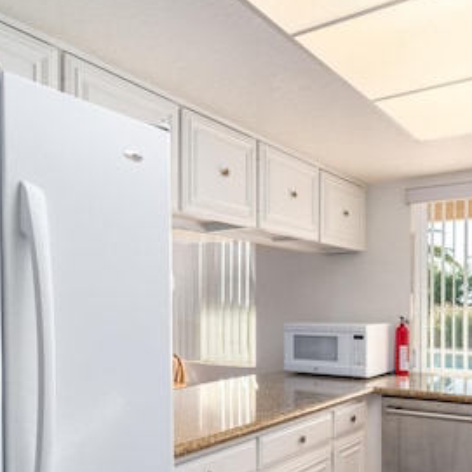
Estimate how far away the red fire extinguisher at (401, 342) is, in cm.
341.0
